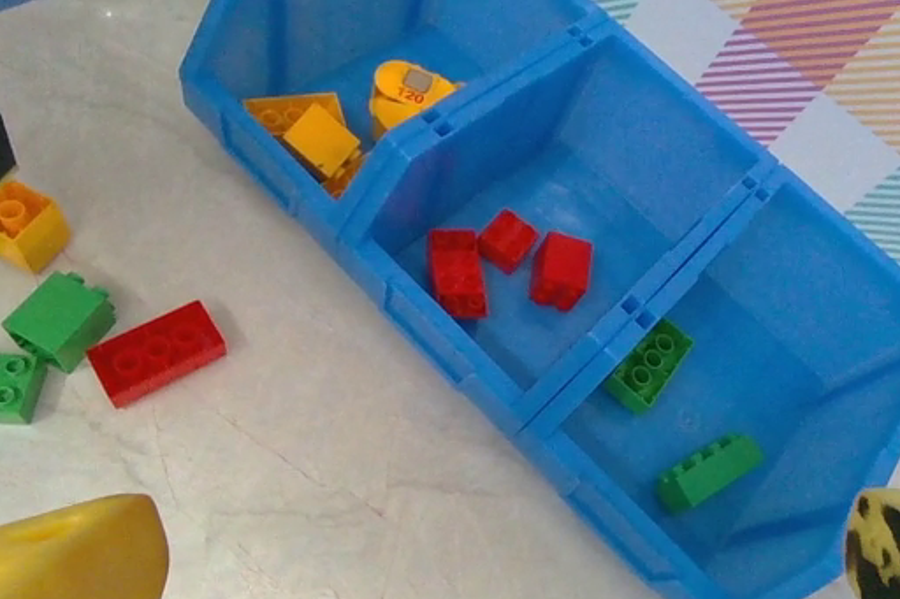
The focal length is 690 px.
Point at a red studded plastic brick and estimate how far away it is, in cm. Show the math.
Position in the image: (169, 346)
Endpoints: (143, 323), (171, 379)
Size in pixels = √((171 − 143)² + (379 − 323)²) = 63 px
Physical size ≈ 3.5 cm
Distance = focal length × physical size ÷ size in pixels = 690 × 3.5 ÷ 63 = 38.3 cm
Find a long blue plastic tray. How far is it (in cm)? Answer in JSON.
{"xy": [570, 130], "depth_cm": 54.3}
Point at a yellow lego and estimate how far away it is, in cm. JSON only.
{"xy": [16, 223], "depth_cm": 37.3}
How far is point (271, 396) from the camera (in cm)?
40.2
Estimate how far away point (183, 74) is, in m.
0.429
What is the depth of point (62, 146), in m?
0.443
